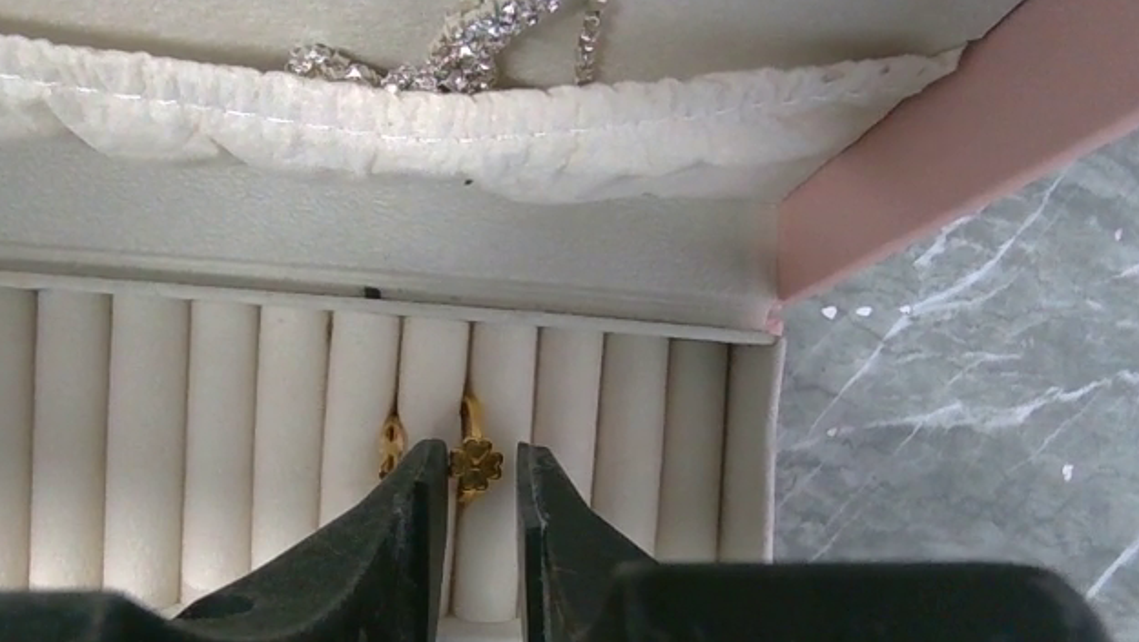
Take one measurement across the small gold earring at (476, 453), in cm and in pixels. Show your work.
Real span ≈ 1.9 cm
Endpoints: (476, 398), (476, 497)
Span in the image = 497 − 398 = 99 px
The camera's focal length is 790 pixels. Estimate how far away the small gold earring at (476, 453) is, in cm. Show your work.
Depth = focal length × real span / span in the image = 790 × 1.9 / 99 = 15.2 cm
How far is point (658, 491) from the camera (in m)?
0.161
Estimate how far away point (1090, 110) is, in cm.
8.2
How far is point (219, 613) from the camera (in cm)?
7.6
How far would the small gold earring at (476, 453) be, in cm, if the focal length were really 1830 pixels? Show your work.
Depth = focal length × real span / span in the image = 1830 × 1.9 / 99 = 35.1 cm
